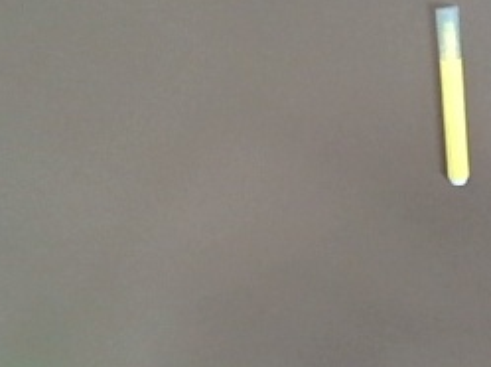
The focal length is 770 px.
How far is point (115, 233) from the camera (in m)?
0.61
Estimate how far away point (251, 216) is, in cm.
60.5
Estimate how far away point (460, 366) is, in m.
0.69
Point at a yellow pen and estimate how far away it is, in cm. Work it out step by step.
Location: (452, 97)
Edge pixels: (446, 7), (459, 186)
Size in pixels = sqrt((459 - 446)^2 + (186 - 7)^2) = 179 px
Physical size ≈ 13.3 cm
Depth = focal length * physical size / size in pixels = 770 * 13.3 / 179 = 57.2 cm
